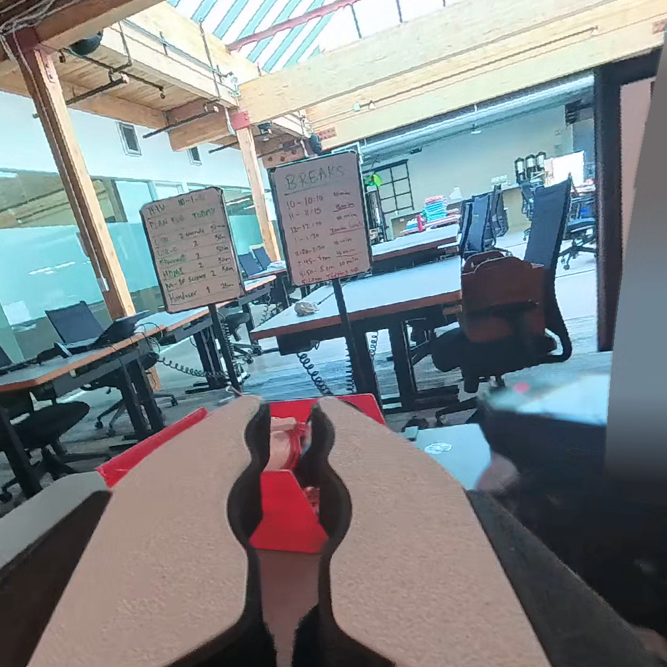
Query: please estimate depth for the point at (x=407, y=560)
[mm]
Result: 76 millimeters or so.
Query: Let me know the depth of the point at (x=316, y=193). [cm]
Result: Estimated at 160.0 centimeters.
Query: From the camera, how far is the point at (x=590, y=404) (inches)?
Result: 7.2 inches.
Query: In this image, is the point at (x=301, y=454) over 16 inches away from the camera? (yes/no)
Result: Yes.
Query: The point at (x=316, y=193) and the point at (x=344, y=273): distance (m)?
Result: I get 0.231 meters.
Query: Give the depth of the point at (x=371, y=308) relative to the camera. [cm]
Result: Somewhere near 188.8 centimeters.
